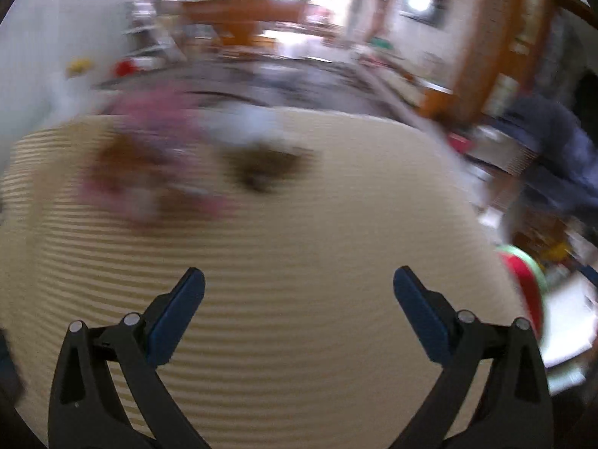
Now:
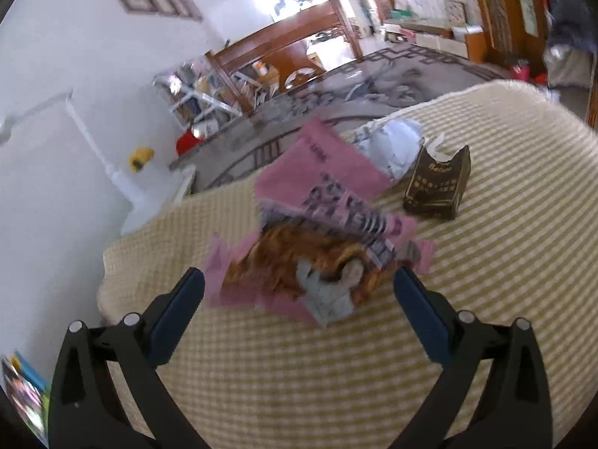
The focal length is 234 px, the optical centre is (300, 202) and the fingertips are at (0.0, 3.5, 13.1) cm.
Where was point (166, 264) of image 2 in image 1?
[60, 163]
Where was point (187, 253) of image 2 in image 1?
[78, 158]
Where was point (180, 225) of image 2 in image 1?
[84, 135]
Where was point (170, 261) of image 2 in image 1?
[65, 161]
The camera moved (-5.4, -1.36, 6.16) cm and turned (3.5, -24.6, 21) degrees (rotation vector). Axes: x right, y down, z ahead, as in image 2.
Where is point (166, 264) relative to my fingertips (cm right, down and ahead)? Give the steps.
Same point in image 1: (60, 163)
Lens distortion: too large to triangulate
Estimated depth ≈ 26.1 cm
Right of the camera ≈ -17.5 cm
Down from the camera ≈ 8.1 cm
Offset = (right, down, depth) − fingertips = (-17.5, 8.1, 26.1) − (0.0, 3.5, 13.1) = (-17.5, 4.6, 13.0) cm
Between the fingers? no
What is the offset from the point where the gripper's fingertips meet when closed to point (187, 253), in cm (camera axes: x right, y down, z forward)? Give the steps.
Same point in image 1: (78, 158)
Lens distortion: too large to triangulate
Estimated depth ≈ 28.0 cm
Right of the camera ≈ -15.1 cm
Down from the camera ≈ 6.7 cm
Offset = (right, down, depth) − fingertips = (-15.1, 6.7, 28.0) − (0.0, 3.5, 13.1) = (-15.1, 3.2, 14.9) cm
Between the fingers? no
